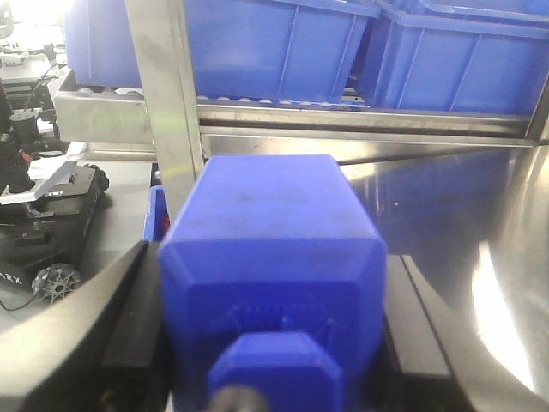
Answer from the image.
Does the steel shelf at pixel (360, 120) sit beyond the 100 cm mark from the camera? No.
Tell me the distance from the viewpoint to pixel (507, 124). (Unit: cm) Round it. 74
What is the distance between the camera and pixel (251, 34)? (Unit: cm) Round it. 64
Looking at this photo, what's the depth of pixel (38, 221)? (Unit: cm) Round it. 144
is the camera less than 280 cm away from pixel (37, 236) Yes.
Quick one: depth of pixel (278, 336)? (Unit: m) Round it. 0.07
